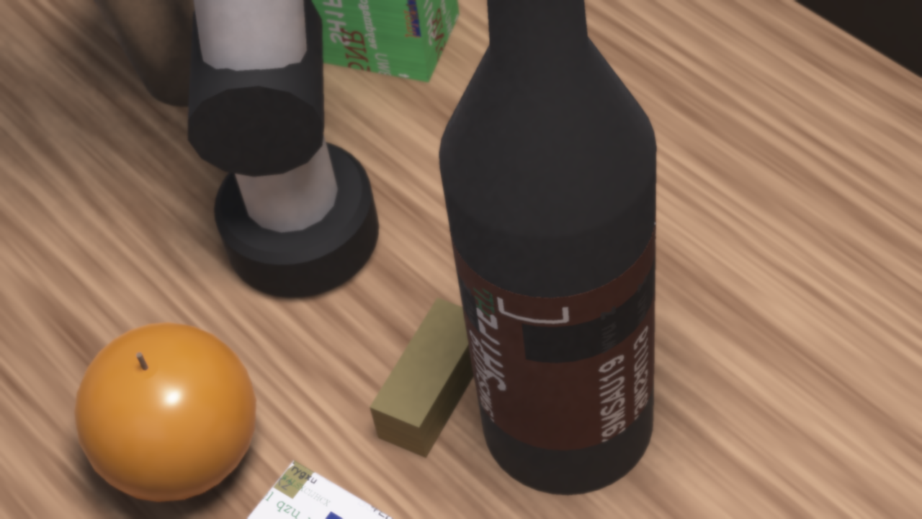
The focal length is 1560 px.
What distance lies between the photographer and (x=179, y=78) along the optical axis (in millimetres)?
803

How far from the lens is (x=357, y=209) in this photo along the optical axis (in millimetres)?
729

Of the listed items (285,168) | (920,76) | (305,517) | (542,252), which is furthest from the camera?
(920,76)

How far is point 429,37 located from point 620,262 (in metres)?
0.29

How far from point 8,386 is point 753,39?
414 mm

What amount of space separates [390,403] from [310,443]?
0.05 m

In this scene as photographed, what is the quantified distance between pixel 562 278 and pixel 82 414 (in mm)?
229

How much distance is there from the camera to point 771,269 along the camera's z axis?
729 millimetres

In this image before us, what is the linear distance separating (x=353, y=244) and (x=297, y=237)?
1.05 inches

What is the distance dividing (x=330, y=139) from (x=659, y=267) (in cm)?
18.6

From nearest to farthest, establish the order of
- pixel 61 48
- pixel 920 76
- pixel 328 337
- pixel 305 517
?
1. pixel 305 517
2. pixel 328 337
3. pixel 920 76
4. pixel 61 48

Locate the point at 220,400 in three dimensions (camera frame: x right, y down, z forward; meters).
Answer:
(-0.100, 0.058, 0.646)

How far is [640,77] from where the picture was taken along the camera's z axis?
807 mm

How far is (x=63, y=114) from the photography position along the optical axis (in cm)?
83.0

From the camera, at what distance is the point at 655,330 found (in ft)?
2.35

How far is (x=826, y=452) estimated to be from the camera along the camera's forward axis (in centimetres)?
67.0

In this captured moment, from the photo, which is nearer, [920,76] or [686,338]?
[686,338]

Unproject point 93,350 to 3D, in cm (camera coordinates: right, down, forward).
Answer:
(-17.4, 4.3, 73.8)

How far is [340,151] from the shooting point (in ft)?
2.46

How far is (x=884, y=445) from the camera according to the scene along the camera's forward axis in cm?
67.0

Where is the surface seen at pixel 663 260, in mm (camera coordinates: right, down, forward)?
(96, 1, 738)

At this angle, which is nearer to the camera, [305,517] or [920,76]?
[305,517]

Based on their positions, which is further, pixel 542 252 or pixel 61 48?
pixel 61 48
